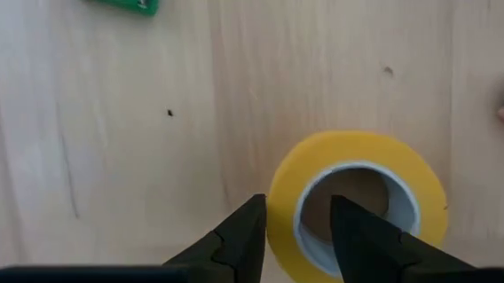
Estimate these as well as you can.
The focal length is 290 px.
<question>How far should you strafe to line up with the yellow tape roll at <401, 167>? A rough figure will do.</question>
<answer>Right: 0.03m</answer>
